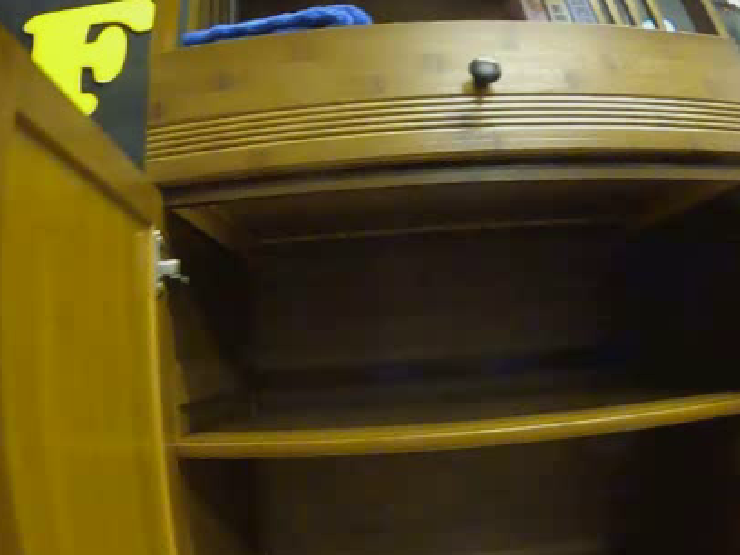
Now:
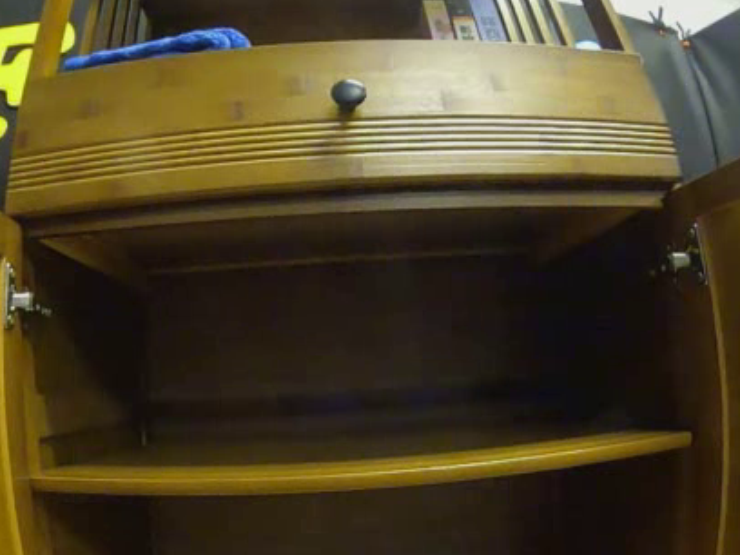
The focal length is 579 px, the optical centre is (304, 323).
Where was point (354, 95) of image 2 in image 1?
[489, 72]
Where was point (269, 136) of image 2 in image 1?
[408, 109]
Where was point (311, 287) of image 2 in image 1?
[415, 257]
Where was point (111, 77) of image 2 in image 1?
[243, 50]
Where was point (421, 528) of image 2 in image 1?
[521, 492]
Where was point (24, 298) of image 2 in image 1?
[171, 265]
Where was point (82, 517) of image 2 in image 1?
[205, 485]
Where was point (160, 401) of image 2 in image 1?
[269, 370]
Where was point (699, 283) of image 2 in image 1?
out of view
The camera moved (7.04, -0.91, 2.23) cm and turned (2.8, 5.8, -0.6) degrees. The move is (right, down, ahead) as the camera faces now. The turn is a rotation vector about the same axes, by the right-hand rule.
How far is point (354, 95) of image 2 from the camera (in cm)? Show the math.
In image 1: (489, 72)
Lens distortion: too large to triangulate
Estimated depth ≈ 41.5 cm
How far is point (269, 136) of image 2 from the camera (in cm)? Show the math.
In image 1: (408, 109)
Lens distortion: too large to triangulate
Estimated depth ≈ 43.1 cm
